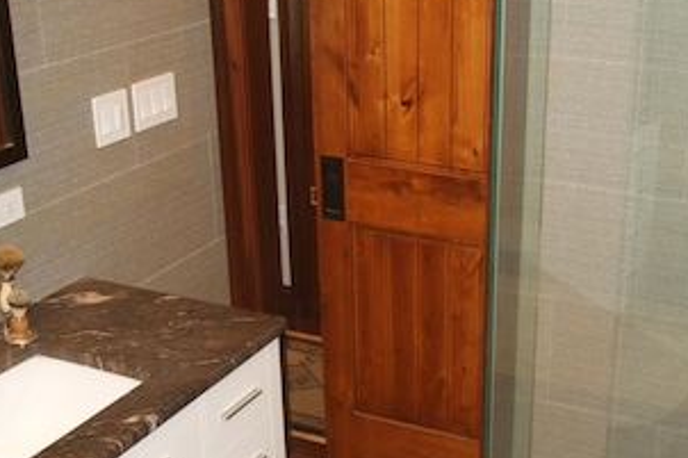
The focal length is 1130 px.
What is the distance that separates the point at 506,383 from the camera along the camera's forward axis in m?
2.12

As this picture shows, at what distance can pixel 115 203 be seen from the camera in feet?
10.0

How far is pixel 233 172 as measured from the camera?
344cm

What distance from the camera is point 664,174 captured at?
2.54 meters

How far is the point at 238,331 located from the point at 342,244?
828 millimetres

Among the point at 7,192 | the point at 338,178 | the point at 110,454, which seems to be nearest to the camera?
the point at 110,454

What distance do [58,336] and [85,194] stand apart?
1.52 feet

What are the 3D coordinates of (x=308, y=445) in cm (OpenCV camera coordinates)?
(-12, 73, 380)

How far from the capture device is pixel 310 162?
4.04m

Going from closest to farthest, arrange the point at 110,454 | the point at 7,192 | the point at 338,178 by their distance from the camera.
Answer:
the point at 110,454, the point at 7,192, the point at 338,178

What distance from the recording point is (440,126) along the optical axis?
3.11 m

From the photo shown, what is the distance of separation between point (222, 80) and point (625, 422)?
4.94 ft

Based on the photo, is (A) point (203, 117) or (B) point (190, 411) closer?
(B) point (190, 411)

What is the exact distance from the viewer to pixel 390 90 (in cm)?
315

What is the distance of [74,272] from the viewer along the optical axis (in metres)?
2.95

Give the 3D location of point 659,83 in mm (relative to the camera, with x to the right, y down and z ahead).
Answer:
(715, -333, 2521)

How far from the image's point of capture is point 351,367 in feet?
11.5

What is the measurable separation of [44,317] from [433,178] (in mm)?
1091

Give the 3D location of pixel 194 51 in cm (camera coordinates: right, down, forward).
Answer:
(-41, -49, 326)

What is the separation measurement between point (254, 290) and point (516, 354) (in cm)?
155

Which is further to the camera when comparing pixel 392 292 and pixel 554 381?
pixel 392 292

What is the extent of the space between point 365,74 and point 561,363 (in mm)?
1011

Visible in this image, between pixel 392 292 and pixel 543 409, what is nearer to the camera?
pixel 543 409
